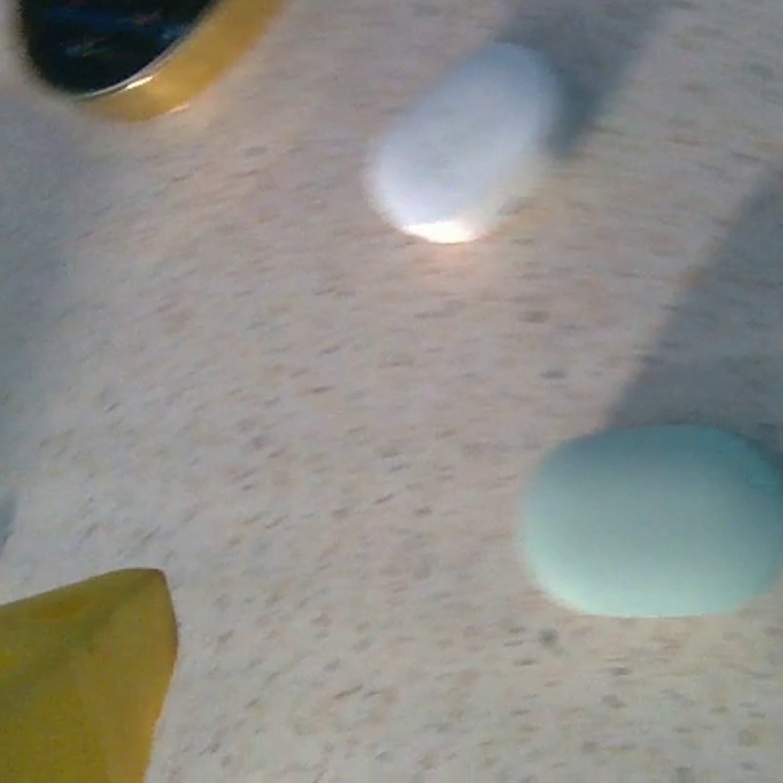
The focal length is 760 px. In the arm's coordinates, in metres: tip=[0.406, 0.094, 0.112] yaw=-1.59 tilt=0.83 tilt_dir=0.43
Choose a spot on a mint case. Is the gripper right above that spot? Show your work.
Mint case: pixel (658, 519)
Spot straight below the gripper: (638, 577)
Offset right in the image ≈ 0.006 m
Offset up in the image ≈ 0.012 m
Image right, in the arm's axes = (cos(yaw), sin(yaw)) = (cos(-1.59), sin(-1.59)) = (-0.019, -1.000)
Image up, in the arm's axes = (-sin(yaw), cos(yaw)) = (1.000, -0.019)
Move = offset right · image right + offset up · image up = 0.006 · (-0.019, -1.000) + 0.012 · (1.000, -0.019) = (0.012, -0.006) m
Target = tip + move = (0.406, 0.094) + (0.012, -0.006) = (0.418, 0.088) m
Distance to move = √(0.012² + (-0.006)²) = 0.013 m
Lined up (within 0.02 m)? 0.013 < 0.02, so yes
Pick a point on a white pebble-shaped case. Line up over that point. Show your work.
White pebble-shaped case: pixel (463, 141)
Spot straight below the gripper: (638, 577)
Offset right in the image ≈ -0.037 m
Offset up in the image ≈ 0.111 m
Image right, in the arm's axes = (cos(yaw), sin(yaw)) = (cos(-1.59), sin(-1.59)) = (-0.019, -1.000)
Image up, in the arm's axes = (-sin(yaw), cos(yaw)) = (1.000, -0.019)
Move = offset right · image right + offset up · image up = -0.037 · (-0.019, -1.000) + 0.111 · (1.000, -0.019) = (0.112, 0.035) m
Target = tip + move = (0.406, 0.094) + (0.112, 0.035) = (0.518, 0.129) m
Distance to move = √(0.112² + 0.035²) = 0.117 m
Lined up before moving (within 0.02 m)? 0.117 ≥ 0.02, so no
